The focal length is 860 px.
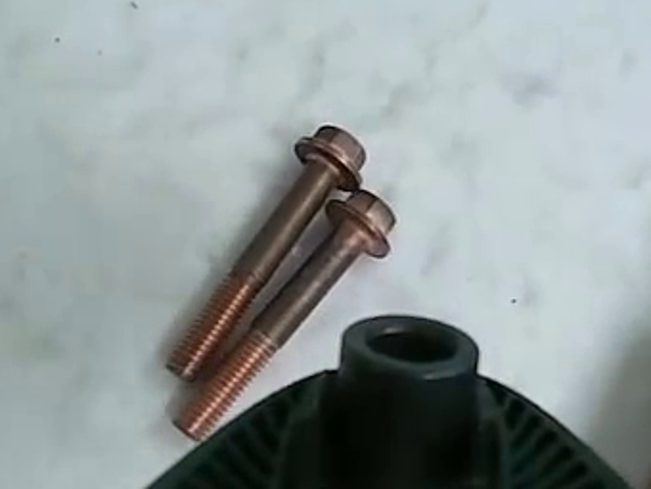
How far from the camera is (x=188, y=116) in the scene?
0.237 meters

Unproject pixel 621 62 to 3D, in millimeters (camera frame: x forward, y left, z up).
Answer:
(268, -94, 58)

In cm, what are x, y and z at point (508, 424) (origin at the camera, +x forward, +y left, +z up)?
(11.5, -2.5, -2.5)

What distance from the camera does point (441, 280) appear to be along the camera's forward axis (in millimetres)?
234

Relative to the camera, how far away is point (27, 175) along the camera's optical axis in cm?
22.4

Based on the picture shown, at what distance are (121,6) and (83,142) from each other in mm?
42

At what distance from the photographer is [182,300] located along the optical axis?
0.723 ft

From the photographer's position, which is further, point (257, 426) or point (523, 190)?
point (523, 190)

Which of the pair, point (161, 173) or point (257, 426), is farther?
point (161, 173)

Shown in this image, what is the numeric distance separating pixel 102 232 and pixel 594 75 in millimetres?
154

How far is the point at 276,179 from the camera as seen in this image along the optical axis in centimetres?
23.5

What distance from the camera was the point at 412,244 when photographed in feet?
0.773

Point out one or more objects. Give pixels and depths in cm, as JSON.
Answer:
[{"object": "held sleeve", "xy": [408, 465], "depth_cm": 11.9}]

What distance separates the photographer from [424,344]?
0.424 ft

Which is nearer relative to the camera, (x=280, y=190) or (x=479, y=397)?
(x=479, y=397)

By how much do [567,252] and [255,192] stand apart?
0.296ft

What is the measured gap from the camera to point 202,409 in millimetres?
205

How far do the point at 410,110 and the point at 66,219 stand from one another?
97mm
